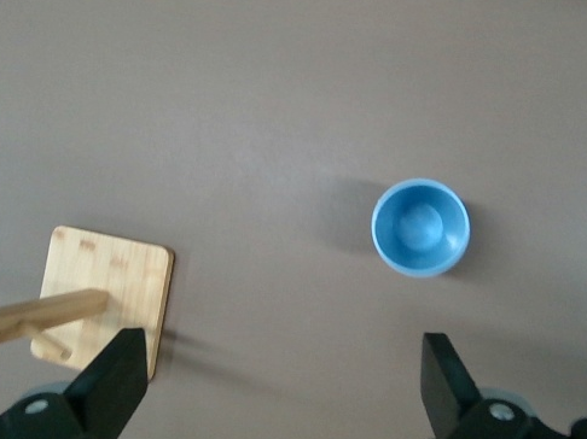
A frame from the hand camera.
Prompt: How far is the wooden stand at (106, 296) from the end effector fingertips (mm)?
Response: 448

